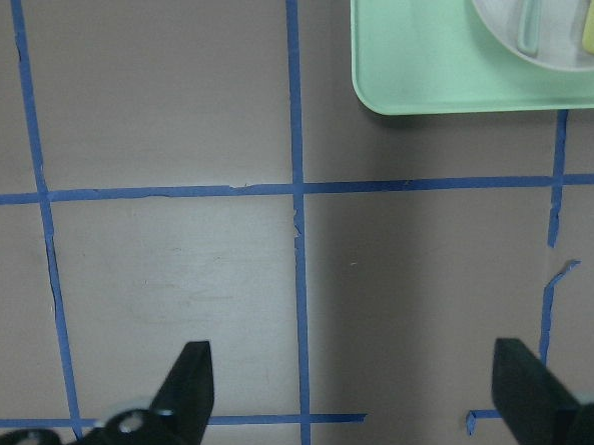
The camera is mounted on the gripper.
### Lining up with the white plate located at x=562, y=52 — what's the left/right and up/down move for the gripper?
Right by 0.197 meters, then up by 0.147 meters.

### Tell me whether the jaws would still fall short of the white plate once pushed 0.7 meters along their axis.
No.

